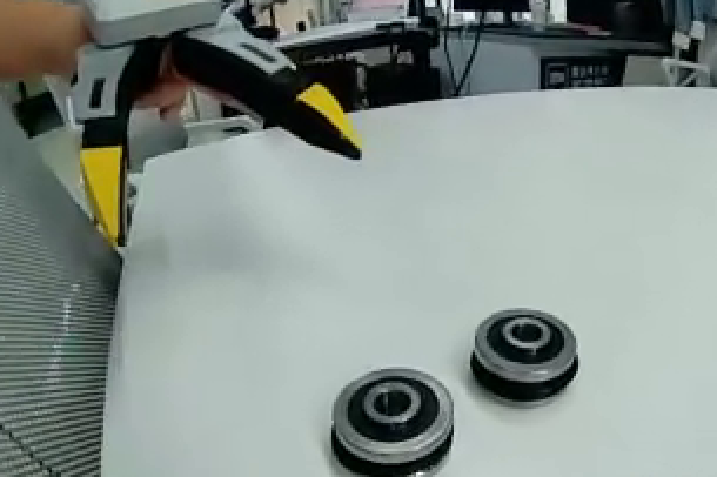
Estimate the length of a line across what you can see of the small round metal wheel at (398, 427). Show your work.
True size ≈ 4.0 cm
Endpoints: (332, 427), (452, 427)
Size in pixels = 452 - 332 = 120 px
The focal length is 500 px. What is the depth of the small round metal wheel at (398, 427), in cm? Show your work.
Depth = focal length × true size / size in pixels = 500 × 4.0 / 120 = 16.7 cm
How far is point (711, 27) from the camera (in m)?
1.66
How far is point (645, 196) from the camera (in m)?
0.35
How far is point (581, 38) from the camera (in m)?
1.79
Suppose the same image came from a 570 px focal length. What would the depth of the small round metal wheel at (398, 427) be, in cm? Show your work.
Depth = focal length × true size / size in pixels = 570 × 4.0 / 120 = 19.0 cm
